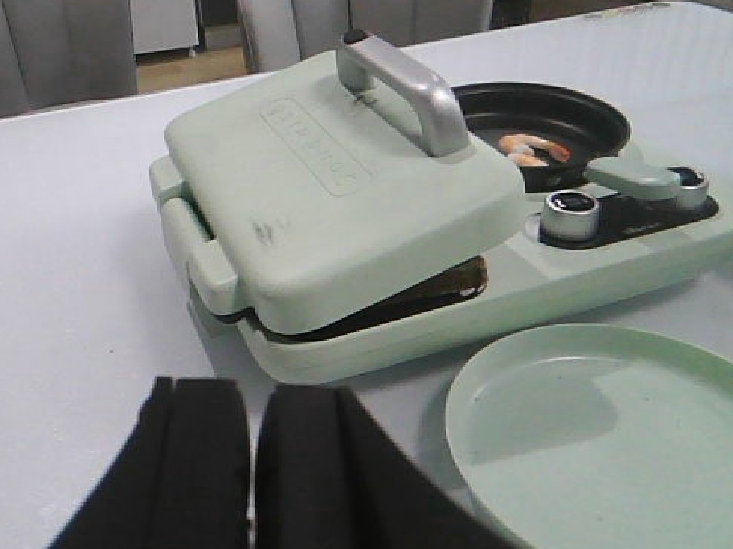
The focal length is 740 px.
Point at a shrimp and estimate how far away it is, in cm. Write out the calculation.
Position in the image: (516, 142)
Endpoints: (500, 141), (568, 152)
Span in the image = √((568 - 500)² + (152 - 141)²) = 69 px
Physical span ≈ 5.1 cm
Depth = focal length · physical span / span in the image = 740 · 5.1 / 69 = 54.7 cm
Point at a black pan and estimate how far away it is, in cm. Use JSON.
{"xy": [572, 119], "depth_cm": 60.6}
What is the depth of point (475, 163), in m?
0.410
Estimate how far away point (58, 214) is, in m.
0.665
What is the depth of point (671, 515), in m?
0.357
